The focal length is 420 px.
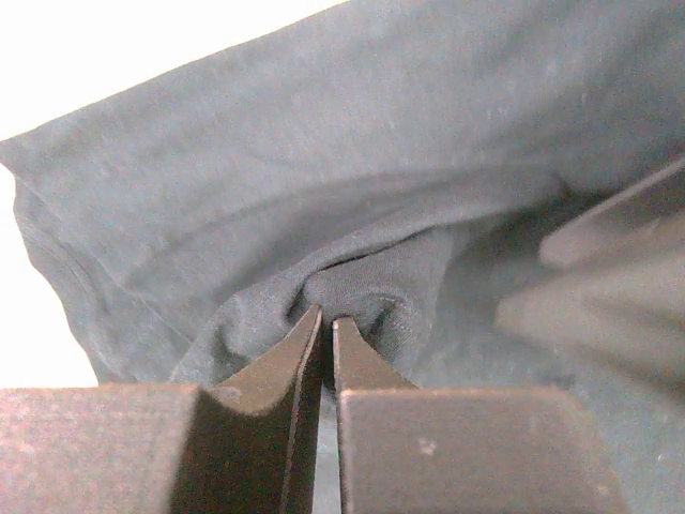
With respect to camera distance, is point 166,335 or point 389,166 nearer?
point 389,166

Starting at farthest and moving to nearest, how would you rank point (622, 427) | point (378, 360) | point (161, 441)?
point (622, 427) → point (378, 360) → point (161, 441)

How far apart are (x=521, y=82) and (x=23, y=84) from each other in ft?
0.895

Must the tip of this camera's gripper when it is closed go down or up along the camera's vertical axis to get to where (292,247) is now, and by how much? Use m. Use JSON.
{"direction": "up", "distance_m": 0.024}

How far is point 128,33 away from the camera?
22.2cm

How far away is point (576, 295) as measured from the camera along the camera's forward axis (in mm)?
140

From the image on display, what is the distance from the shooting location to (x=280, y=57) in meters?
0.209

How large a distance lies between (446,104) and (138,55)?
0.166 m

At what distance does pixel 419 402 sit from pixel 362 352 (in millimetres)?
66

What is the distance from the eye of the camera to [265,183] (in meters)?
0.222

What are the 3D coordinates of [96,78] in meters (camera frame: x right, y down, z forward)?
(-0.139, -0.103, 0.231)

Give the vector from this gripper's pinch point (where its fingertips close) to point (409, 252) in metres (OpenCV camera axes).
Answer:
(0.036, -0.021, 0.050)

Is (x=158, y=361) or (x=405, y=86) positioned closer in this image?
(x=405, y=86)

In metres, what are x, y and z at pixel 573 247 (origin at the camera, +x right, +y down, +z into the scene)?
(0.101, -0.007, 0.184)

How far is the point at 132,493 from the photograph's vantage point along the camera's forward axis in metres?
0.029

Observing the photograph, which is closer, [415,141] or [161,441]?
[161,441]

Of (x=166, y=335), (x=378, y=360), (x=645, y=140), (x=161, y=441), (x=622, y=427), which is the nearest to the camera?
(x=161, y=441)

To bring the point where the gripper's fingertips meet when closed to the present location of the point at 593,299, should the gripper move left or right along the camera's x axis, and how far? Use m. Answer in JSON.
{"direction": "right", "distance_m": 0.086}

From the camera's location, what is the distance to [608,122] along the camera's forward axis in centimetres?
19.2

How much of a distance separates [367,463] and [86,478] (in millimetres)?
20

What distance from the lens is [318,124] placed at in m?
0.210

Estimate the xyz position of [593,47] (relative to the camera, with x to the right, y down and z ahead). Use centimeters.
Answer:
(11.0, -9.5, 18.3)

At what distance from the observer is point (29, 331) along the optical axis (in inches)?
10.94

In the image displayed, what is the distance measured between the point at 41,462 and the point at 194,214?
8.52 inches

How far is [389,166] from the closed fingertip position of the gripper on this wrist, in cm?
9.2

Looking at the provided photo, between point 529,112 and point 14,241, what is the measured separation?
1.018 ft

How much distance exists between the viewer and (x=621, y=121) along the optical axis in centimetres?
19.0
